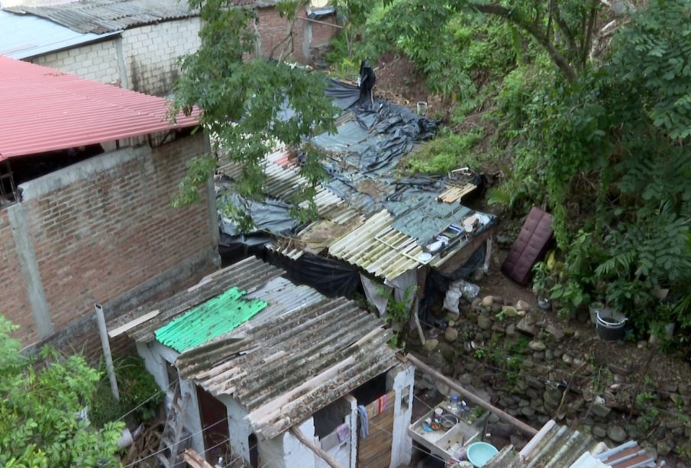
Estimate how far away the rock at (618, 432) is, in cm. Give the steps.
Endpoints: (607, 433), (627, 433)
Physical span ≈ 30.2 cm
Apparent span = 627 - 607 = 20 px
Focal length ≈ 640 px
Depth = focal length × physical span / apparent span = 640 × 30.2 / 20 = 966.4 cm
